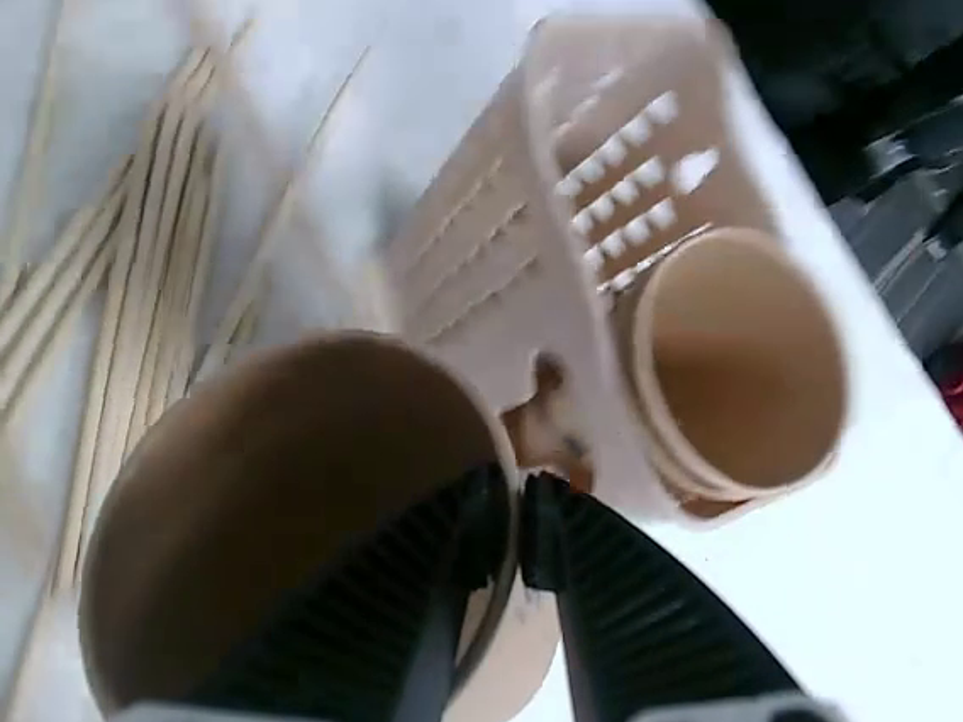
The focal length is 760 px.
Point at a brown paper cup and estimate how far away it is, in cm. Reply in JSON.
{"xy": [729, 348], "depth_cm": 25.0}
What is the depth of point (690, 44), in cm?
23.7
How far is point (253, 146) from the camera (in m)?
0.320
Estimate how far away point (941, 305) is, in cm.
168.4
